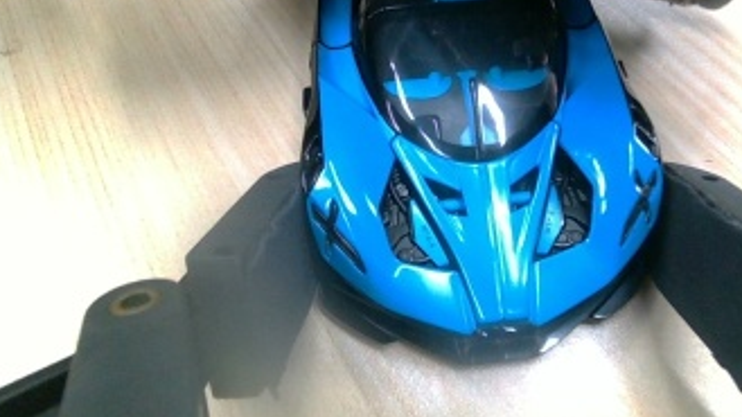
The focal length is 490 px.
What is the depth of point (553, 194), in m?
0.09
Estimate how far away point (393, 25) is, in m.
0.10
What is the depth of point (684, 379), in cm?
9.2
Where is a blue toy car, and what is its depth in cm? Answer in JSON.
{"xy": [479, 161], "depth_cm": 9.0}
